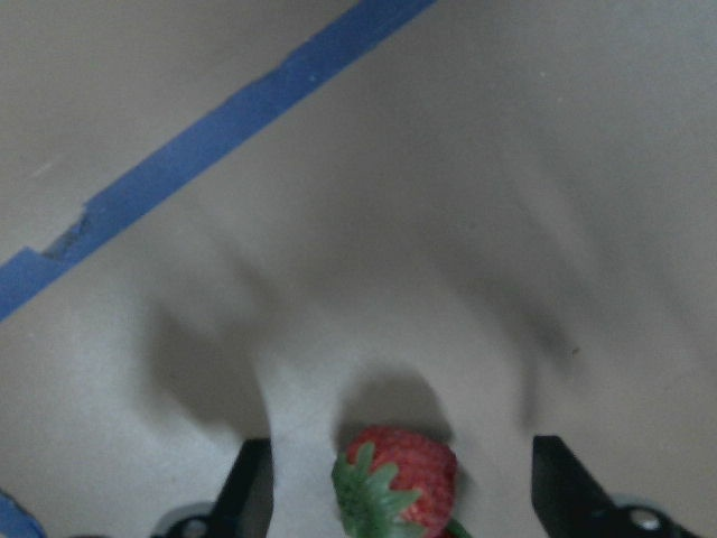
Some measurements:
The z-distance from the camera to the spot at (499, 104) is thirteen centimetres.
In camera coordinates, the spot at (418, 137) has a depth of thirteen centimetres.
The actual distance between the spot at (499, 104) and the spot at (533, 29) is close to two centimetres.
The camera sees the spot at (659, 94) at a depth of fourteen centimetres.
From the lens, the spot at (533, 29) is about thirteen centimetres away.
